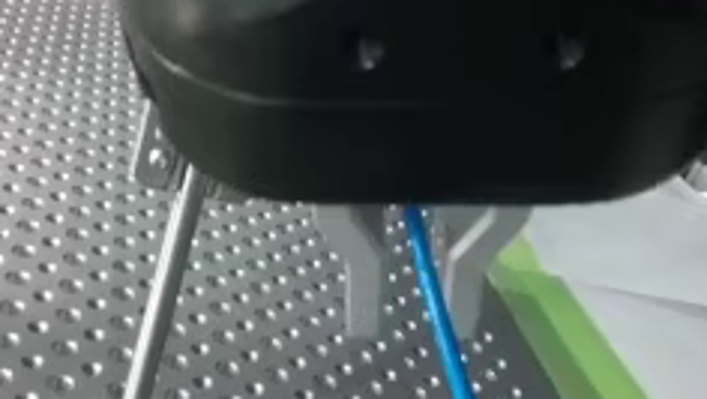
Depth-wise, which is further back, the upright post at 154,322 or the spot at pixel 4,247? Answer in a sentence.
The spot at pixel 4,247 is farther.
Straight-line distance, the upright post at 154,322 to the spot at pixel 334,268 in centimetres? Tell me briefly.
Around 19.1 cm.
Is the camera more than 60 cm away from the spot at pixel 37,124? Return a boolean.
false
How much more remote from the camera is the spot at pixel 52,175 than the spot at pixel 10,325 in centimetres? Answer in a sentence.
My estimate is 10.5 cm.
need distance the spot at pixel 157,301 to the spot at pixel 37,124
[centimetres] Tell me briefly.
Close to 25.9 cm.
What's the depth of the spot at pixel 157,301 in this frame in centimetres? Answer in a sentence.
I'd estimate 24.9 cm.
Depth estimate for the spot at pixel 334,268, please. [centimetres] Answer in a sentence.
It's 43.8 cm away.
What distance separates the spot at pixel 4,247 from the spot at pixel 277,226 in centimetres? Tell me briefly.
Approximately 13.7 cm.
